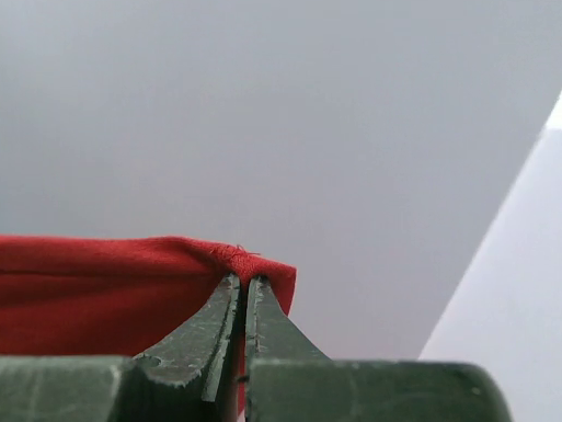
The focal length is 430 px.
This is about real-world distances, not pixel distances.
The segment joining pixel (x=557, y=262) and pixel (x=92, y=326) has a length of 58.4 cm.
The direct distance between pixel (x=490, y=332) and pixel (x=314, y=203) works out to 33.2 cm.
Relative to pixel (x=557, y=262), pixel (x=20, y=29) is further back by 18.1 cm.
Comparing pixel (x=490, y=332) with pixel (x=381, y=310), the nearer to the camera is pixel (x=490, y=332).
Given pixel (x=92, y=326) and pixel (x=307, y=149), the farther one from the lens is pixel (x=307, y=149).
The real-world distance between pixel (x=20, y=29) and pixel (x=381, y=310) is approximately 81.6 cm.
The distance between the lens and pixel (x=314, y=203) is 74.9 cm.
